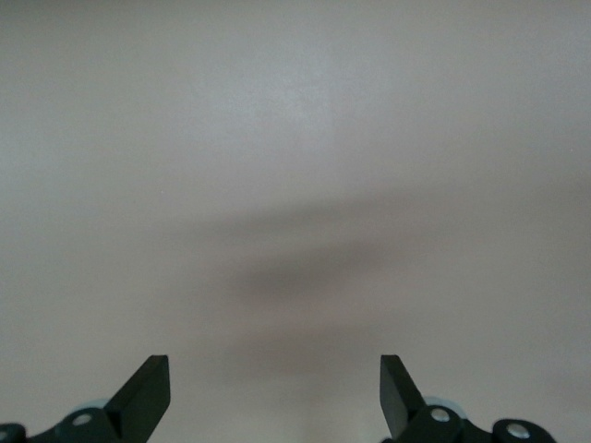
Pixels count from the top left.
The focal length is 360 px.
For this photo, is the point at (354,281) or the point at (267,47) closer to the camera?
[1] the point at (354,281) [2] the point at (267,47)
2
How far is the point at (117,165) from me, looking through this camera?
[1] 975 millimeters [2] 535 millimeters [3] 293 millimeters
2
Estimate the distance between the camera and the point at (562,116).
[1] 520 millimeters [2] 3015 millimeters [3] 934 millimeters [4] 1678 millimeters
1
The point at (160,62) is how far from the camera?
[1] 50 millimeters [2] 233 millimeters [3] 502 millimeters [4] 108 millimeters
3
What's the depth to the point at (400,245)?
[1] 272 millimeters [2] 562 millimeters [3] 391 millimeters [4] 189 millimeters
2
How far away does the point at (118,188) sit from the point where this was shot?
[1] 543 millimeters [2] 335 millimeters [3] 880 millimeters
1
